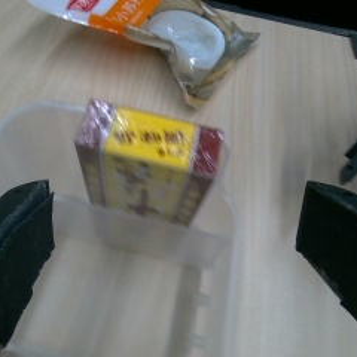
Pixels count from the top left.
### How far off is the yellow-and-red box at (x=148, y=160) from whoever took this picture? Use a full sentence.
Measured from the camera, the yellow-and-red box at (x=148, y=160) is 13.0 centimeters away.

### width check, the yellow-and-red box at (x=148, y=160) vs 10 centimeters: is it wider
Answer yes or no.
no

